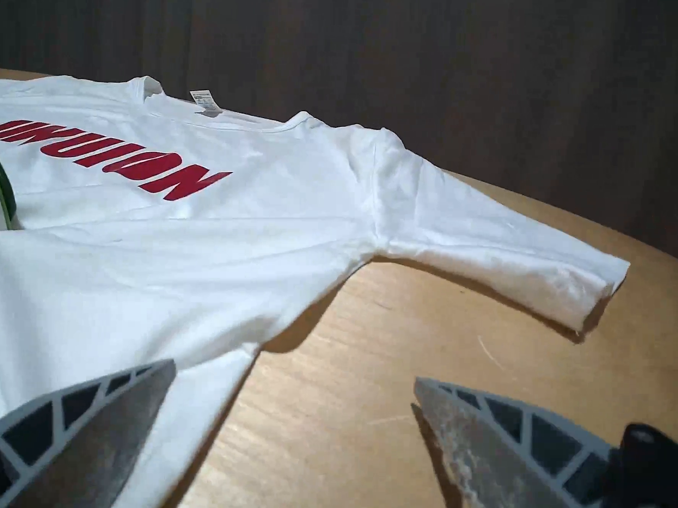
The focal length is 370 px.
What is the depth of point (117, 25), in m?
1.04
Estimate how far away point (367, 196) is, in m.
0.26
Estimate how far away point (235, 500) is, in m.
0.09
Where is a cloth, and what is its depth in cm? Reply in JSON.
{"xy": [182, 231], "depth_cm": 18.9}
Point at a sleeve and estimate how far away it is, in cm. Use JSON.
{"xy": [433, 220], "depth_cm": 24.6}
